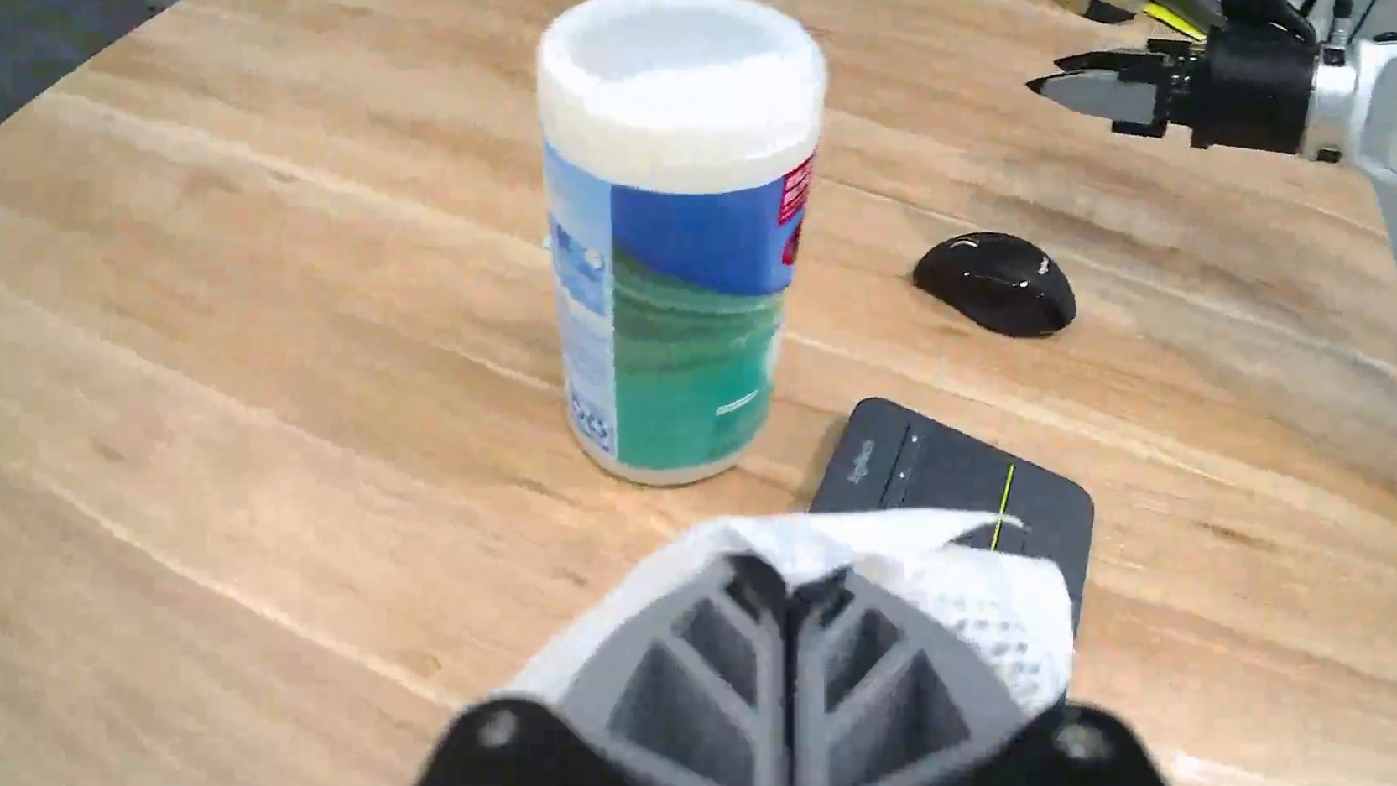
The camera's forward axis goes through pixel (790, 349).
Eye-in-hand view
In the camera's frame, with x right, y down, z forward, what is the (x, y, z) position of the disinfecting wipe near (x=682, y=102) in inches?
(-1.4, -3.2, 10.5)
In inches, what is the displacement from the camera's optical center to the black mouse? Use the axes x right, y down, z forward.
(5.2, -1.7, 20.0)
